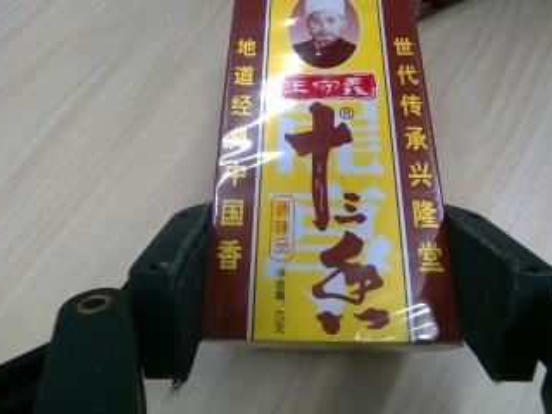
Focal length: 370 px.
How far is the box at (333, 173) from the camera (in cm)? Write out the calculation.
Physical size ≈ 5.1 cm
Endpoints: (218, 173), (437, 173)
Size in the image = 437 − 218 = 219 px
Distance = focal length × physical size / size in the image = 370 × 5.1 / 219 = 8.6 cm
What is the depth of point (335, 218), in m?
0.08
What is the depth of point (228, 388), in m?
0.12
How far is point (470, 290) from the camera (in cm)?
7.5
